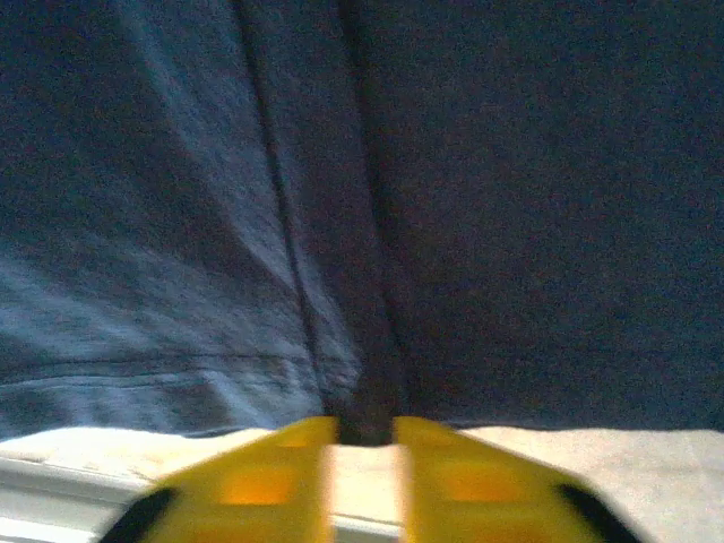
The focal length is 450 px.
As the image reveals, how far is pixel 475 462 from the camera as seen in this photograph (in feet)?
0.23

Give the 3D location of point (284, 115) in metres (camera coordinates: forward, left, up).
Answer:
(0.076, 0.012, 0.027)

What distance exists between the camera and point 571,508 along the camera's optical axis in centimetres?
5.7

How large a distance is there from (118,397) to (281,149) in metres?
0.08

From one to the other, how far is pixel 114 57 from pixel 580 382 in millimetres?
109

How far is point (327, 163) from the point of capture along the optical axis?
0.08 meters

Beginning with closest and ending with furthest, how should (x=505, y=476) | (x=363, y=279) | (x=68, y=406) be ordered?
(x=505, y=476), (x=363, y=279), (x=68, y=406)

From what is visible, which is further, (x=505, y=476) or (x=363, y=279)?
(x=363, y=279)

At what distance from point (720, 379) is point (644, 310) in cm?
2.6

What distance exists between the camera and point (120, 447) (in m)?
0.13

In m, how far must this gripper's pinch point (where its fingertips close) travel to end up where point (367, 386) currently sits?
0.01

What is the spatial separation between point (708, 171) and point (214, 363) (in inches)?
4.09

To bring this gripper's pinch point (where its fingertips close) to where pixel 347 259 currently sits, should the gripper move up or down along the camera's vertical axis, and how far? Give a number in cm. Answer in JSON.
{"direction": "up", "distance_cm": 3.8}

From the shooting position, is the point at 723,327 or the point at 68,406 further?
the point at 68,406

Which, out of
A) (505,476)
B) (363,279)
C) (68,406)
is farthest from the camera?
(68,406)

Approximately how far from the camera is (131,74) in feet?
0.25

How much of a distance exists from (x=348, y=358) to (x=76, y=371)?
0.231 ft

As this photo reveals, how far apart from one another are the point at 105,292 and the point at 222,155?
0.140 ft

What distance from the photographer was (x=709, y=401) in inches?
3.71

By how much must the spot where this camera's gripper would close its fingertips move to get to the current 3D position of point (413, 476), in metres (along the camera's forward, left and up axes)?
(-0.026, -0.007, 0.004)

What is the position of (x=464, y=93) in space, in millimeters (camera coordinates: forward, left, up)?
(73, -18, 30)

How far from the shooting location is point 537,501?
0.193ft

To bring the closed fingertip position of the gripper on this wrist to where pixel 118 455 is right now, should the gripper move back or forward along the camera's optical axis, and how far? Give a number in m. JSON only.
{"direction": "forward", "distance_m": 0.038}

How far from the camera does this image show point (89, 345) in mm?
105

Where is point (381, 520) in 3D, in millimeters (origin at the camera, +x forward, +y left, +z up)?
(133, -8, -75)

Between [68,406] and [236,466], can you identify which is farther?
[68,406]

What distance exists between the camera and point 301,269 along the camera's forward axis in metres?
0.09
